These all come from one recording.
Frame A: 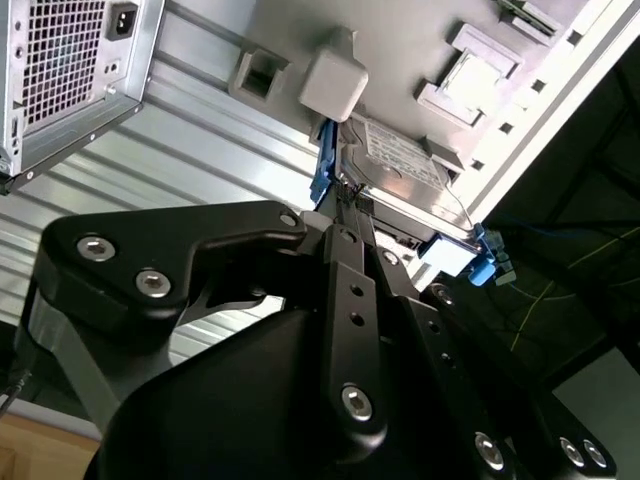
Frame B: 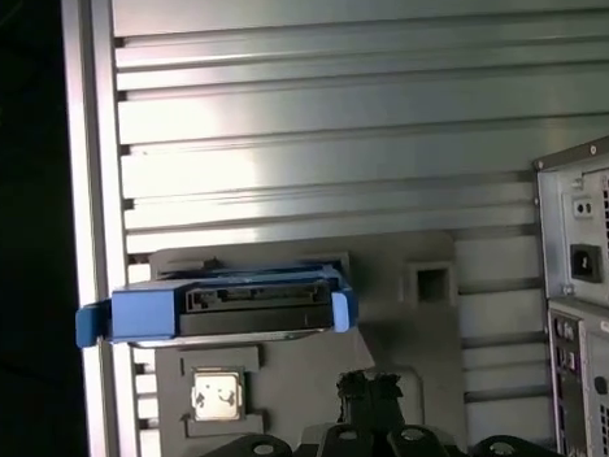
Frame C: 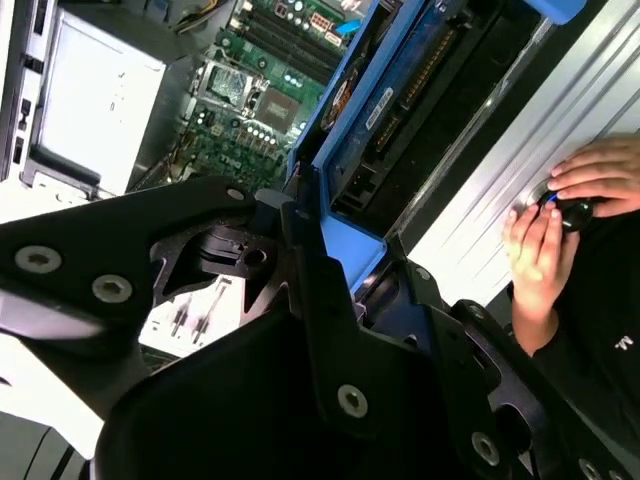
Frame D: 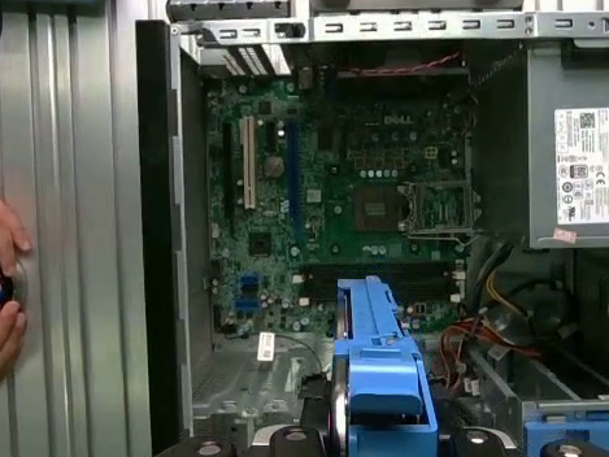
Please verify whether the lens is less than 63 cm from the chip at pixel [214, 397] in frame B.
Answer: Yes.
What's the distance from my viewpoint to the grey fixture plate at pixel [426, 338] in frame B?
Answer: 36.4 cm.
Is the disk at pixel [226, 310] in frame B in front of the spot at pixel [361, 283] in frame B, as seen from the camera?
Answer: Yes.
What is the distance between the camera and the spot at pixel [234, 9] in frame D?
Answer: 36.7 cm.
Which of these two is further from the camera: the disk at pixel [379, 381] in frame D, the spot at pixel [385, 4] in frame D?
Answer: The spot at pixel [385, 4] in frame D.
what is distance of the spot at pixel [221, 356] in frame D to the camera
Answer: 49.2 cm.
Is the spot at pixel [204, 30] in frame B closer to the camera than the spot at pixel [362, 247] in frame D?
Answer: Yes.
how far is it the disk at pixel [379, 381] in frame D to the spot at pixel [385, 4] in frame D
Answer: 44.1 cm.
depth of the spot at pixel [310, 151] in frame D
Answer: 48.7 cm.
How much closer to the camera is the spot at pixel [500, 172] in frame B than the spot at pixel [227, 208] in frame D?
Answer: 12.6 cm.
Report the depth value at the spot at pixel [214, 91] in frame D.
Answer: 48.8 cm.
